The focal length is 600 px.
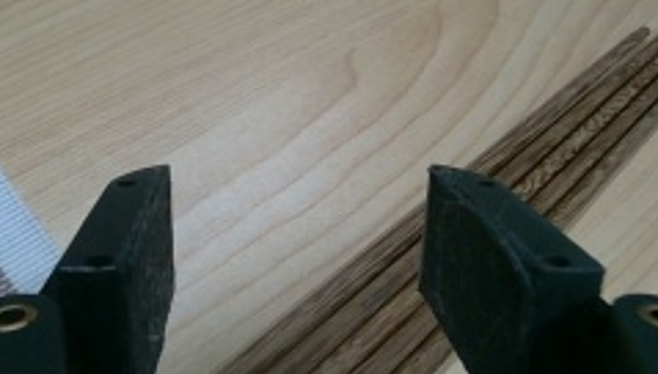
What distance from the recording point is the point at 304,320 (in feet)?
0.502

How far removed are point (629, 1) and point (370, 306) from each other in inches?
8.03

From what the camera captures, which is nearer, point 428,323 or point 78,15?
point 428,323

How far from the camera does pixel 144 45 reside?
197 mm

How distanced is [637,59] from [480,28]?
62mm

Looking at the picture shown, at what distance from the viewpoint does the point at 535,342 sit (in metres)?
0.077

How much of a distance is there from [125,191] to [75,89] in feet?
0.352

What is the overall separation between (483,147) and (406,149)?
0.028 m

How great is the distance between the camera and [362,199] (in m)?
0.186

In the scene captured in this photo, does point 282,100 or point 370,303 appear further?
point 282,100

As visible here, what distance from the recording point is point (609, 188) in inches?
8.46

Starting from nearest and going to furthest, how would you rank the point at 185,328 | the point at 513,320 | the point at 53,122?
the point at 513,320 < the point at 185,328 < the point at 53,122

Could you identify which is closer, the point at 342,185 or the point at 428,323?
the point at 428,323

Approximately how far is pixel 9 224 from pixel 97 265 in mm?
97

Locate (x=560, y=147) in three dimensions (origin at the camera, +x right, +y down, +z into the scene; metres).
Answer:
(0.076, -0.013, 0.213)

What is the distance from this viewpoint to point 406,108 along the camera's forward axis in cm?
21.2

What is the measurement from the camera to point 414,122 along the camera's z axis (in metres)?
0.209

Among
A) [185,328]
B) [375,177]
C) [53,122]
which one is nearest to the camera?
[185,328]

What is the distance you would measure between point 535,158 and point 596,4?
0.353 feet

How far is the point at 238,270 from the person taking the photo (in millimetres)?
162

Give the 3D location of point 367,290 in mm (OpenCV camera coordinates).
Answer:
(10, 28, 164)

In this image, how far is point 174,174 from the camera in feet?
0.568

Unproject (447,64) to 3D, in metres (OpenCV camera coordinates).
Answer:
(0.043, -0.045, 0.230)
